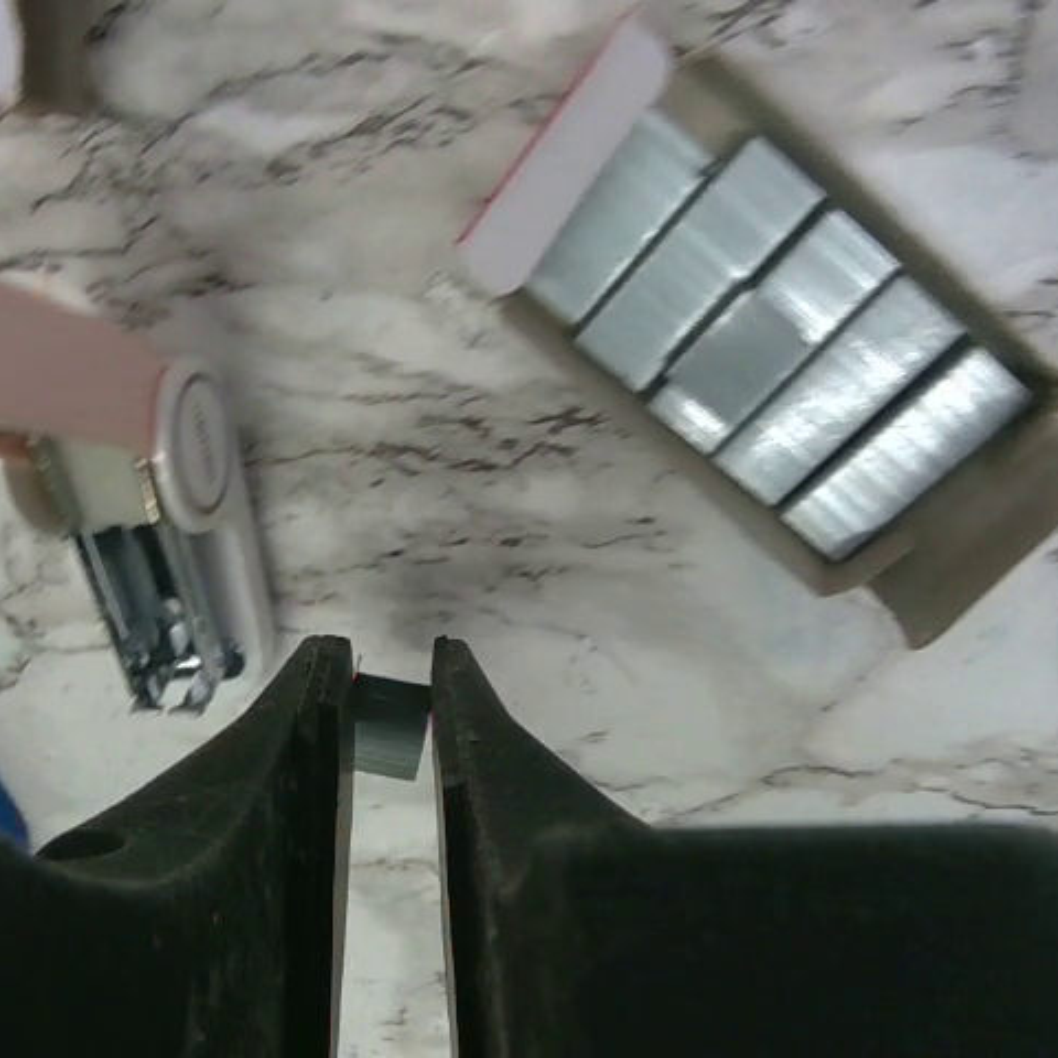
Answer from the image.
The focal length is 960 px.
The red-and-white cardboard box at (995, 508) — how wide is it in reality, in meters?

About 0.042 metres.

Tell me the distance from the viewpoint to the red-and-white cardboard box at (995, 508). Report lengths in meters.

0.134 metres, roughly.

